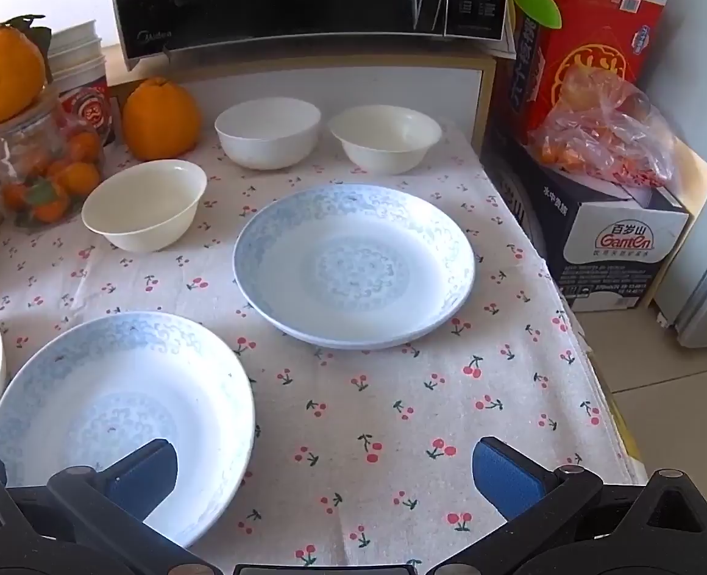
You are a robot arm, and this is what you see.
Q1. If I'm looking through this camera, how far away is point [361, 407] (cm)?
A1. 27 centimetres

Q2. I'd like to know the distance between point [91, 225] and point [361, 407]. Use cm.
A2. 27 centimetres

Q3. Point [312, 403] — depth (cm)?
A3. 27 centimetres

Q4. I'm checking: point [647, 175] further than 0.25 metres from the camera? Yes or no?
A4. Yes

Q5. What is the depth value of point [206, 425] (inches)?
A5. 10 inches

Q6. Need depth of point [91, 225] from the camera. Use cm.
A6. 34 centimetres

